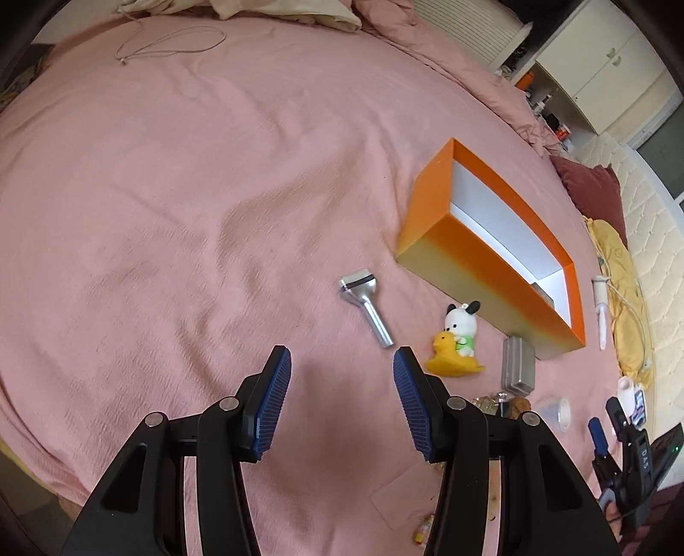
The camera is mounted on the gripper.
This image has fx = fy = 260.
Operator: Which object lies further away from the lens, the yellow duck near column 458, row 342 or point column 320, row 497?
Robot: yellow duck near column 458, row 342
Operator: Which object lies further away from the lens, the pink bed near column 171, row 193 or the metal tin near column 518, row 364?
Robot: metal tin
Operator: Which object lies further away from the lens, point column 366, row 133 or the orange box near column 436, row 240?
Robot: point column 366, row 133
